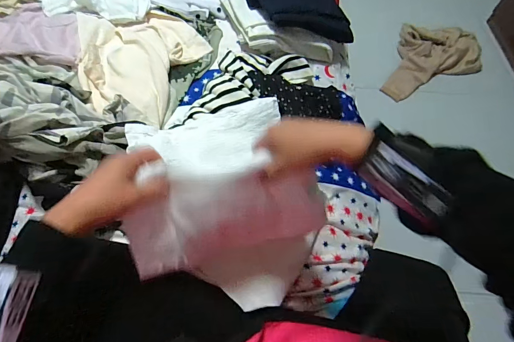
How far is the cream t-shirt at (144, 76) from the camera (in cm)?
71.2
